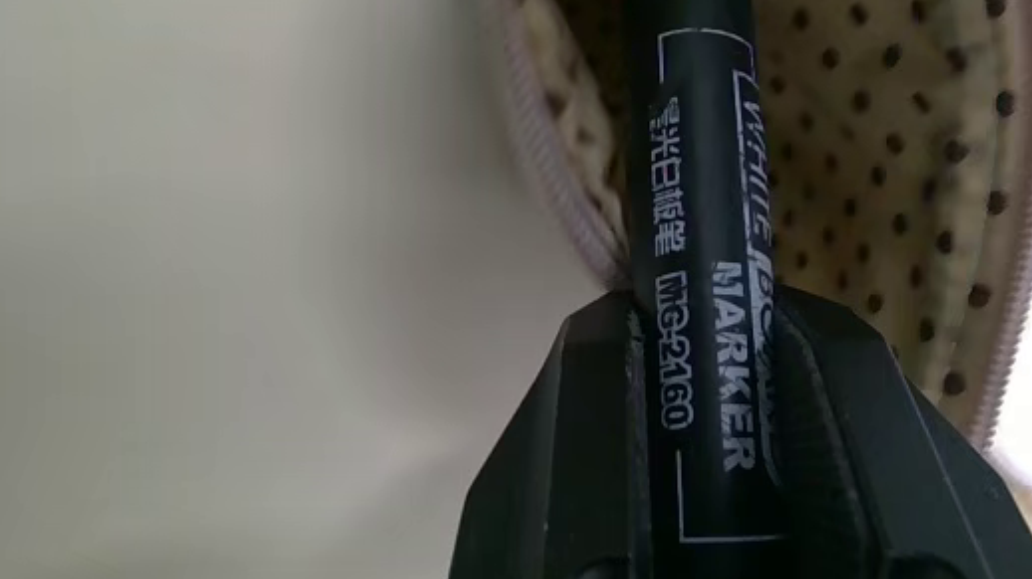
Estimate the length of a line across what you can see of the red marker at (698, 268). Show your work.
True span ~ 1.7 cm
Edge pixels: (632, 273), (771, 264)
Span in pixels = sqrt((771 - 632)**2 + (273 - 264)**2) = 139 px
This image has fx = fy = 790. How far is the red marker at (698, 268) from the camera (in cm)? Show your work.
Depth = focal length * true span / span in pixels = 790 * 1.7 / 139 = 9.7 cm
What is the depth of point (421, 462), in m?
0.16
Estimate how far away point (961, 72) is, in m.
0.12
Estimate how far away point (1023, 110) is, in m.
0.11
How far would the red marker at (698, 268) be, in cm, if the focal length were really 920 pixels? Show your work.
Depth = focal length * true span / span in pixels = 920 * 1.7 / 139 = 11.3 cm
